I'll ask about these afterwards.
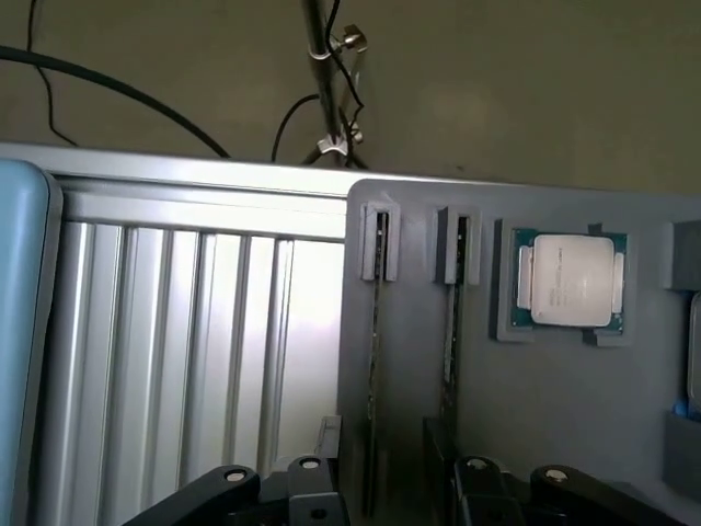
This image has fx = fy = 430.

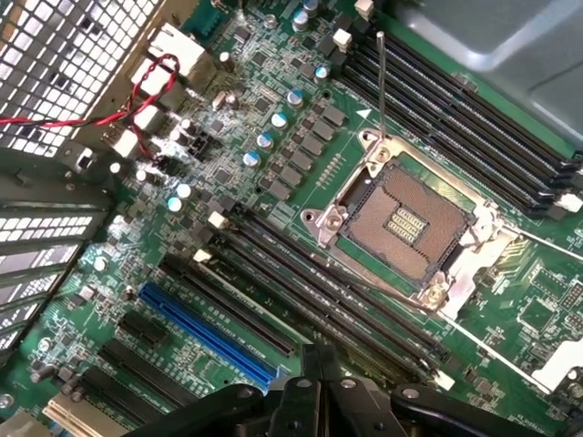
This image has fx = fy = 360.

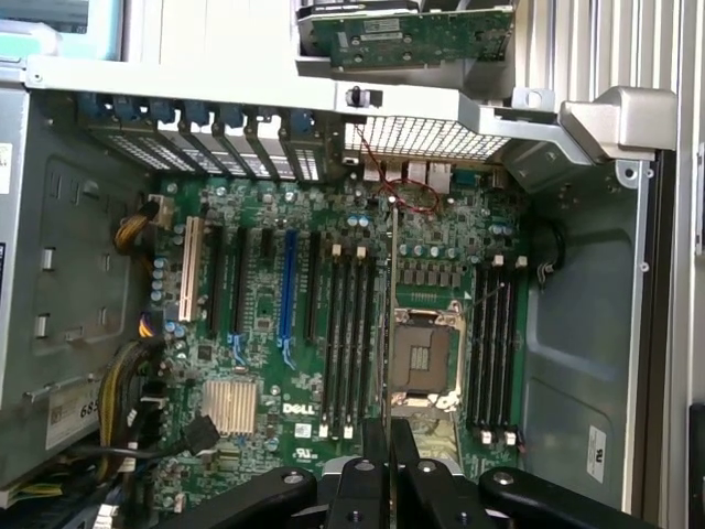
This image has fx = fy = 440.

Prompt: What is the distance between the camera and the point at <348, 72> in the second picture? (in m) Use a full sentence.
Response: The image puts the point at <348, 72> in the second picture at a depth of 0.20 meters.

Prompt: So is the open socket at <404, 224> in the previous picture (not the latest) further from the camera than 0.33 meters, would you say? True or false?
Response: false

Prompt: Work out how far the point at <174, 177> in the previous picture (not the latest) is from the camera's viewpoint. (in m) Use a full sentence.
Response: The image puts the point at <174, 177> in the previous picture (not the latest) at a depth of 0.21 meters.

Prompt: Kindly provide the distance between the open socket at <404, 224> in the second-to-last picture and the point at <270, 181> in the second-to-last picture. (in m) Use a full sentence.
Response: A string stretched from the open socket at <404, 224> in the second-to-last picture to the point at <270, 181> in the second-to-last picture would measure 0.08 meters.

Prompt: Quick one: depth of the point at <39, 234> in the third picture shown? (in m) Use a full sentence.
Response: The z-distance from the camera to the point at <39, 234> in the third picture shown is 0.24 meters.

